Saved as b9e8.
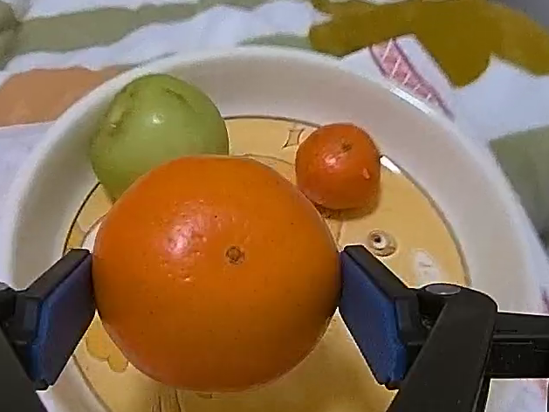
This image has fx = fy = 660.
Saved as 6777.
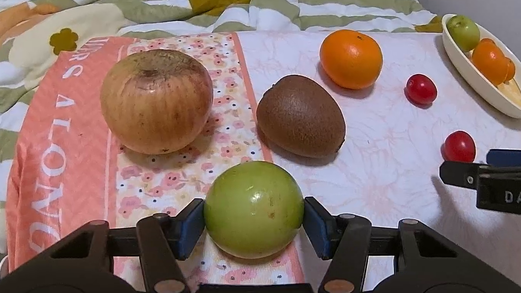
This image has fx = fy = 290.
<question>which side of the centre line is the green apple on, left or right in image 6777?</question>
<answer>right</answer>
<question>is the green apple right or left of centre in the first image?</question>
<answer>left</answer>
